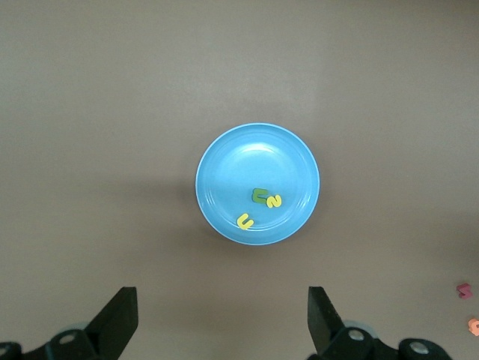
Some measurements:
Q1. From the tips of the fingers, how far forward along the approach axis is the blue plate located at (x=258, y=155)? [cm] Format: JSON
A1. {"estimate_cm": 31.8}

Q2. what in-plane offset gets the end effector aligned with the blue plate located at (x=258, y=155) in the wrist cam view
[cm] Format: JSON Count left and up as positive.
A2. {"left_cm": -3.7, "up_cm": 8.0}

